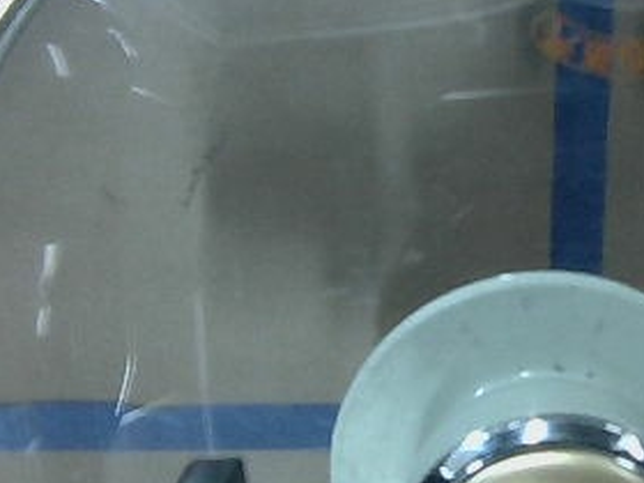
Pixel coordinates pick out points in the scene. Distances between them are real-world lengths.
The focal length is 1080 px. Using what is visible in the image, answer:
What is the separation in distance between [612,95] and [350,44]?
0.05m

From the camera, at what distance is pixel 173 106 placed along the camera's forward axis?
20.3 cm

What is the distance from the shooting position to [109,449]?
0.23 m

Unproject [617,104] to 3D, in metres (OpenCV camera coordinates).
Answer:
(0.054, -0.025, 0.192)

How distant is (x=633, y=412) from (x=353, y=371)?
0.246 feet

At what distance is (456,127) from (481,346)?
5.3 cm

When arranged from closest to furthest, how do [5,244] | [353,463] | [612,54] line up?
[353,463] → [612,54] → [5,244]

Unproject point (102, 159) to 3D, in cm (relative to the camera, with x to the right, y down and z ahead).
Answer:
(-4.0, -1.5, 20.7)

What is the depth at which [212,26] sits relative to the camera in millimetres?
198

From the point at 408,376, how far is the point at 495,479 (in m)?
0.03

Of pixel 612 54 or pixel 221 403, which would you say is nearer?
pixel 612 54

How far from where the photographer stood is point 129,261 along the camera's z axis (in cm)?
21.3

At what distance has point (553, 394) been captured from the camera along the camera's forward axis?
0.490 ft

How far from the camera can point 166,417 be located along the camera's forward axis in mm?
222

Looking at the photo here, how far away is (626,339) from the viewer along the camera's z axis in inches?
6.17

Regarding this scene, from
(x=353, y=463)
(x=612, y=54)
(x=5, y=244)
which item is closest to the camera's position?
(x=353, y=463)

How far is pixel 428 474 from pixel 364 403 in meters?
0.02

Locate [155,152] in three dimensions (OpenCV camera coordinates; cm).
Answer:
(-3.0, -1.6, 20.6)

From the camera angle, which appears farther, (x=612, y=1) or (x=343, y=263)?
(x=343, y=263)

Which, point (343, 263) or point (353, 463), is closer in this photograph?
point (353, 463)

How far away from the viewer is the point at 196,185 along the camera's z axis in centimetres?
20.7

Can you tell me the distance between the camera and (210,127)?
20.3 centimetres

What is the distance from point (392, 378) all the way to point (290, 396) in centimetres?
5.6
